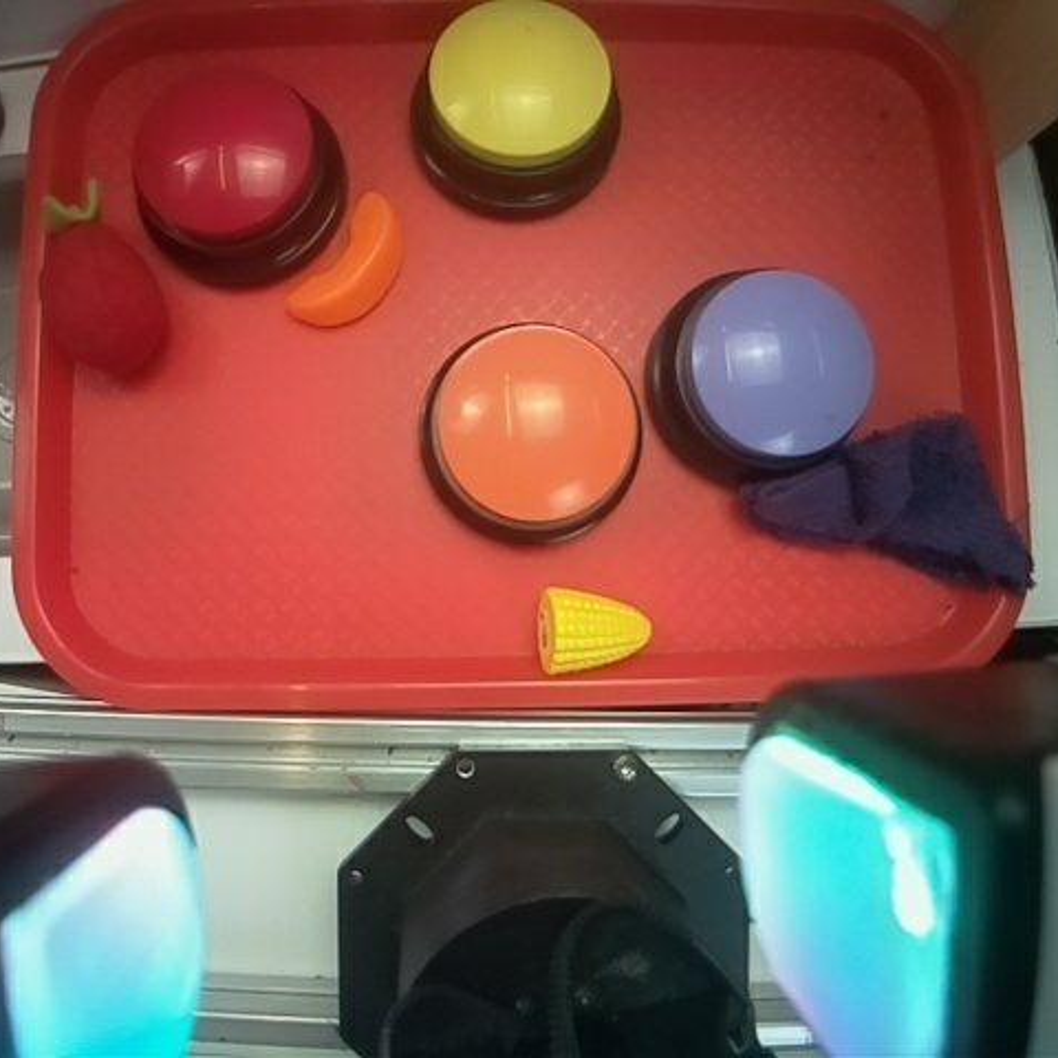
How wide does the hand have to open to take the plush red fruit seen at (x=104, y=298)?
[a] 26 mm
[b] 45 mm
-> [b]
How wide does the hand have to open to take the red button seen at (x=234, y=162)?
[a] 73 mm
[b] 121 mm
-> [a]
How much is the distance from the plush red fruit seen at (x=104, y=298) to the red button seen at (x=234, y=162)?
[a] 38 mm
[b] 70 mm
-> [b]
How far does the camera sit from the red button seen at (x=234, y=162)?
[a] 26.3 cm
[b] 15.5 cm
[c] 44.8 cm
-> [a]
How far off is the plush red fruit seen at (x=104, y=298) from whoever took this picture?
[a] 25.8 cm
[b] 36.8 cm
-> [a]
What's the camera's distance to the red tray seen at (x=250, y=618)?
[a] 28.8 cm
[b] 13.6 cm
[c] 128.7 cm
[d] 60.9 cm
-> [a]
